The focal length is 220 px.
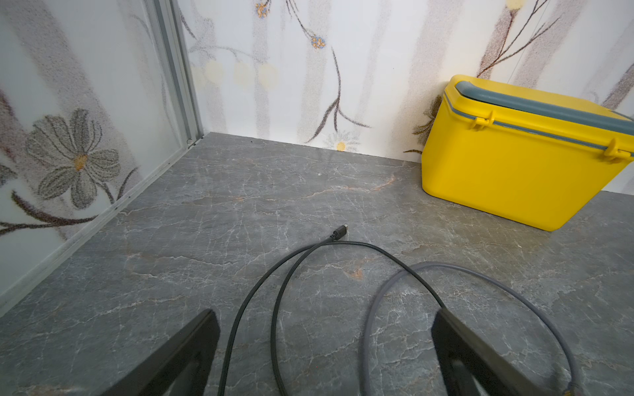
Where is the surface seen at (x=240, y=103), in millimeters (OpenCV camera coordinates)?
(-159, -168, 431)

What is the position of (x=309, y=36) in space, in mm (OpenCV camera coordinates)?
(-22, -250, 371)

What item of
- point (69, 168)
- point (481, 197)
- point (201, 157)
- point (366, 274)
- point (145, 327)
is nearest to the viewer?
point (145, 327)

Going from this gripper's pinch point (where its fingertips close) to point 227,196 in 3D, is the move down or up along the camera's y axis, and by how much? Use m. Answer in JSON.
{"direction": "up", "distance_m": 0.049}

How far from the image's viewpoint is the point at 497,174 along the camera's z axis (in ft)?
0.990

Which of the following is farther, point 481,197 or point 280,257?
point 481,197

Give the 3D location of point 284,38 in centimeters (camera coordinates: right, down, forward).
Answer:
(-6.3, -24.8, 37.2)

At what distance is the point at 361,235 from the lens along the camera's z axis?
27.5 cm

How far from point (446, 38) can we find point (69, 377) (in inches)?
22.04

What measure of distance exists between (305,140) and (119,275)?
35.2cm

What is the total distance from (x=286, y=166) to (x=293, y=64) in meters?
0.174

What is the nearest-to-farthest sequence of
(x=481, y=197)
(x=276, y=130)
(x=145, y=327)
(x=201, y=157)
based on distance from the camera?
(x=145, y=327) < (x=481, y=197) < (x=201, y=157) < (x=276, y=130)

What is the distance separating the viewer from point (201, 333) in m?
0.083

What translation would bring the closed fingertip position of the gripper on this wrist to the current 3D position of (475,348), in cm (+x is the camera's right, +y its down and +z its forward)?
(4.8, -0.5, -2.5)

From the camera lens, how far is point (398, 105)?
42.5cm

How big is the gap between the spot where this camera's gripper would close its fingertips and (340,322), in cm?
11.2

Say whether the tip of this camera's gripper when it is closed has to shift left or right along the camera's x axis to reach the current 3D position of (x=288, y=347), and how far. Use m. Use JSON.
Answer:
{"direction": "left", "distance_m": 0.027}

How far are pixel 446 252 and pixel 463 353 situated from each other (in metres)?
0.224

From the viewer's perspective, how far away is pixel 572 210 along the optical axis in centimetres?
29.5

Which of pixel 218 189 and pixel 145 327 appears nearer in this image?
pixel 145 327

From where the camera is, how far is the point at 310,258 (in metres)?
0.239

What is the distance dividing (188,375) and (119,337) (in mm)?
137

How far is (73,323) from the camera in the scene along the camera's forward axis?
0.167m

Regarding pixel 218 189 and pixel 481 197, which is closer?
pixel 218 189

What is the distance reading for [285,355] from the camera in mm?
169

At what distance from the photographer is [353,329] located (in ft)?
0.624

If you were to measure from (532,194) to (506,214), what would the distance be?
1.61 inches
